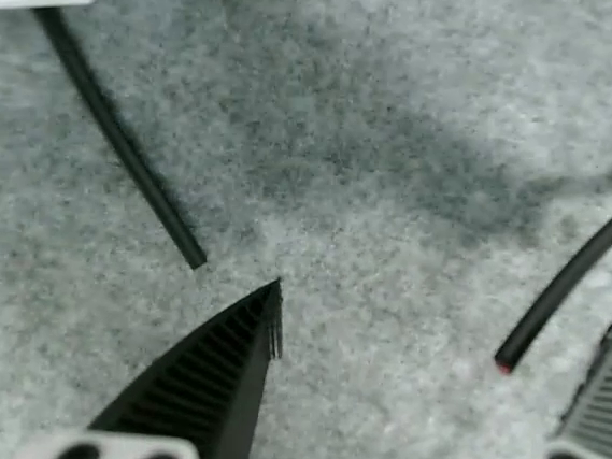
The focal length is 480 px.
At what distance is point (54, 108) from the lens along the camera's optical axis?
0.13 metres

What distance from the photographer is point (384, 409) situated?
0.14 meters

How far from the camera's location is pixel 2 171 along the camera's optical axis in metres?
0.14

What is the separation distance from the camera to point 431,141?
0.12 meters

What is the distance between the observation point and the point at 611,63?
118 mm

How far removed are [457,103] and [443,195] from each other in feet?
0.08

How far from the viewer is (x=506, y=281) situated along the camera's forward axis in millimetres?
132

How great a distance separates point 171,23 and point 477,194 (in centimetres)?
9.0

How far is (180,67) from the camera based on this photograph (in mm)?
125

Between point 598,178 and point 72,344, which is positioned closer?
point 598,178

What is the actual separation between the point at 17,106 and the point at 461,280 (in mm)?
129

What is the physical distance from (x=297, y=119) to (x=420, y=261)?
0.05 meters

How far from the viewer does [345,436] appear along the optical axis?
0.478ft

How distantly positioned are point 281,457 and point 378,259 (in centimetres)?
6.9

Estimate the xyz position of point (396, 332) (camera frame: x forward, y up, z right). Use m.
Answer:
(0.137, -0.029, 0.026)

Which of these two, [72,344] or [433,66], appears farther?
[72,344]

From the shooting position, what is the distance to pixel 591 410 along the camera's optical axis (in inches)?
3.19

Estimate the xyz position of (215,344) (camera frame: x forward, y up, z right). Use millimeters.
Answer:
(104, -25, -19)

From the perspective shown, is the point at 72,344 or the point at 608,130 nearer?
the point at 608,130

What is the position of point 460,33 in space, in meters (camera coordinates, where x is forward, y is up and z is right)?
(0.119, 0.048, 0.038)

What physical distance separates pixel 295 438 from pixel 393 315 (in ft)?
0.16
